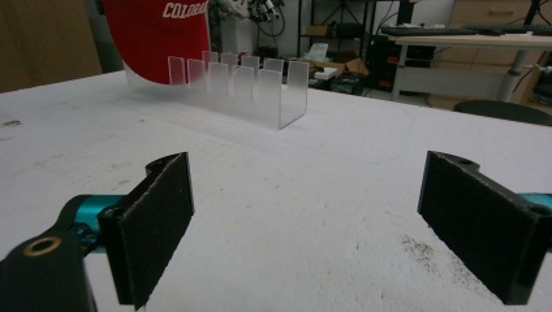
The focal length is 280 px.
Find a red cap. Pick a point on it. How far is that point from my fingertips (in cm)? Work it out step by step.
Where the fingertips would meet: pixel (298, 172), depth ≈ 11.2 cm
Red cap: pixel (158, 27), depth ≈ 37.7 cm
Forward = object depth − fingertip depth = 37.7 − 11.2 = 26.5 cm
Right of the fingertips ≈ -16.6 cm
Down from the fingertips ≈ -17.8 cm
Distance = √(forward² + right² + down²) = √(26.5² + (-16.6)² + (-17.8)²) = 36.0 cm
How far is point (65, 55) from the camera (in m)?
1.567
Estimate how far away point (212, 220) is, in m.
0.194
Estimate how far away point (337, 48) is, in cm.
303.0
